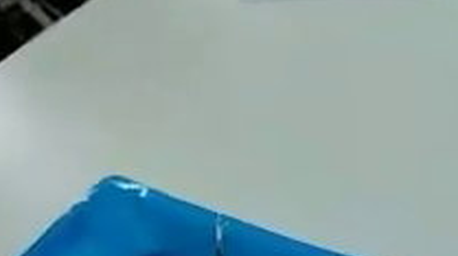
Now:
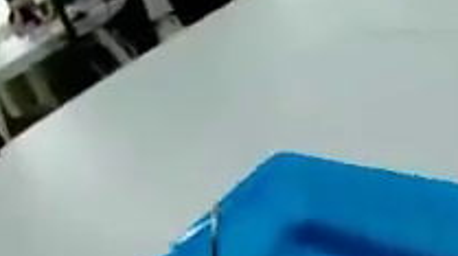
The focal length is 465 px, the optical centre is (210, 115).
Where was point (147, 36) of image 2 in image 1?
[76, 4]
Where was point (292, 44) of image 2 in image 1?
[191, 15]
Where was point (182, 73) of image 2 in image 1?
[83, 50]
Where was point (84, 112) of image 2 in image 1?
out of view
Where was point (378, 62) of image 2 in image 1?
[280, 34]
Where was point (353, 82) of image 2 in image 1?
[249, 60]
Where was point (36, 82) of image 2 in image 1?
out of view
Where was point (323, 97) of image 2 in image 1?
[211, 81]
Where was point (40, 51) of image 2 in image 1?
out of view
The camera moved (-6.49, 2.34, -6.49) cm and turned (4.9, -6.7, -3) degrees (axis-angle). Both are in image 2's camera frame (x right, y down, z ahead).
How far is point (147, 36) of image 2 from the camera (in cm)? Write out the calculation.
In image 1: (76, 4)
Lens distortion: too large to triangulate
Estimated depth ≈ 268.4 cm
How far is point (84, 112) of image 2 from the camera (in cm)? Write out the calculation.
In image 1: out of view, so can't triangulate
Estimated depth ≈ 73.0 cm
